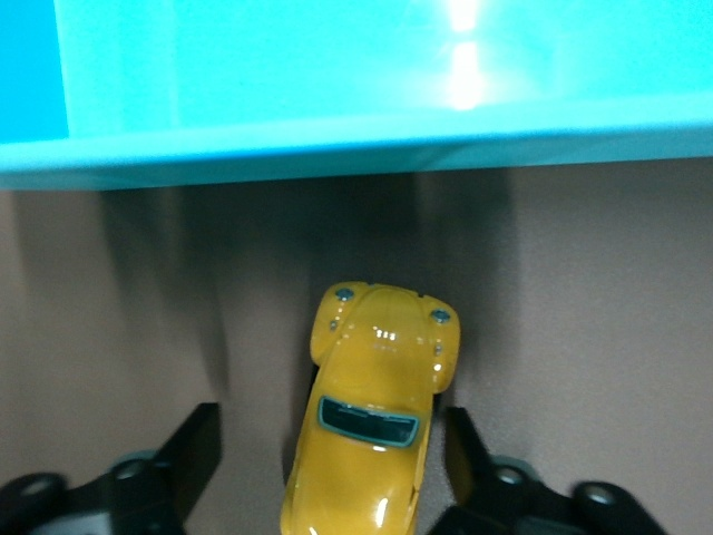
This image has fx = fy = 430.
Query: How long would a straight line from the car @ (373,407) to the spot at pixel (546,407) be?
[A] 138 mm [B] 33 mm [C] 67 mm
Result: [C]
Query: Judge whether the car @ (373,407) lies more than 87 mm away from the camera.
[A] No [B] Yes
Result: [B]
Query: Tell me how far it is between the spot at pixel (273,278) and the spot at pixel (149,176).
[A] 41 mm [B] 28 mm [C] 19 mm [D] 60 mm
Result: [D]
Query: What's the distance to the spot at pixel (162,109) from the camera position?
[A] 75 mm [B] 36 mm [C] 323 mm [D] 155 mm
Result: [D]
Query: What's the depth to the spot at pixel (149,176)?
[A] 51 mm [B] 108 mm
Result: [B]
